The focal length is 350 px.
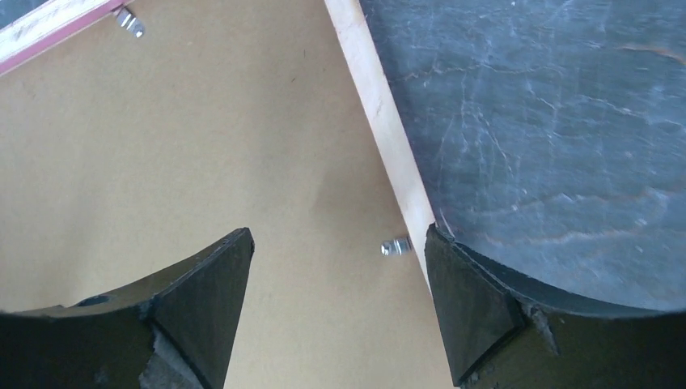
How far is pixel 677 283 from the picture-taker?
184 mm

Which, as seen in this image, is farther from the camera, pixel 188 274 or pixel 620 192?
pixel 620 192

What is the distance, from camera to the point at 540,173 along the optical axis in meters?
0.184

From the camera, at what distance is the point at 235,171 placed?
0.681 ft

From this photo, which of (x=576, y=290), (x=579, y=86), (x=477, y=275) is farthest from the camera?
(x=576, y=290)

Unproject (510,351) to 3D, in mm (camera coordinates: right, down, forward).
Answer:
(36, 33, 74)

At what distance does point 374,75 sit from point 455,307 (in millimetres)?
118

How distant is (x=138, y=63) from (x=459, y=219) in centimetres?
20.9

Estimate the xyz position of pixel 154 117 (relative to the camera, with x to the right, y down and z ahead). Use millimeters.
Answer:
(-113, -47, 212)

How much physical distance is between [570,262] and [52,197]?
1.070 feet

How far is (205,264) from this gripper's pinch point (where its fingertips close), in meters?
0.062

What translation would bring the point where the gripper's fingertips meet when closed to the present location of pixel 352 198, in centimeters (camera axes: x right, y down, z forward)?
(0.8, -1.5, 5.3)

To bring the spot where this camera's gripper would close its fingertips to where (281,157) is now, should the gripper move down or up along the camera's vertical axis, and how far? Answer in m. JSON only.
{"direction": "up", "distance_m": 0.039}

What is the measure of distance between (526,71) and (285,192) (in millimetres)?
143

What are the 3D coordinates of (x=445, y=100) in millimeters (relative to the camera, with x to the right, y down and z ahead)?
(55, -50, 184)

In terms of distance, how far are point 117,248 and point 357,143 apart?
17.8 cm

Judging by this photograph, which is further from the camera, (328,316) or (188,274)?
(328,316)

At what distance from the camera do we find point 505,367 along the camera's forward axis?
0.252ft

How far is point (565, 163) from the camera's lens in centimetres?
18.1

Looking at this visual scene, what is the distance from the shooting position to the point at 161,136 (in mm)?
213

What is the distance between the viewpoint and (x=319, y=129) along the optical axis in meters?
0.197

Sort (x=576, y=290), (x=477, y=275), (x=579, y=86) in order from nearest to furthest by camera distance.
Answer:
(x=477, y=275)
(x=579, y=86)
(x=576, y=290)

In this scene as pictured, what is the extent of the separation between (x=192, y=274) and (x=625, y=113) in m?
0.207

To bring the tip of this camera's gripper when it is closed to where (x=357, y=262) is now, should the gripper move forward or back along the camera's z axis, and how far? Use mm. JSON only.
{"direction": "forward", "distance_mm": 60}

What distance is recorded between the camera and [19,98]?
0.223 meters

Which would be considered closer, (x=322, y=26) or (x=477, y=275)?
(x=477, y=275)

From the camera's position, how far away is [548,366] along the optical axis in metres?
0.062
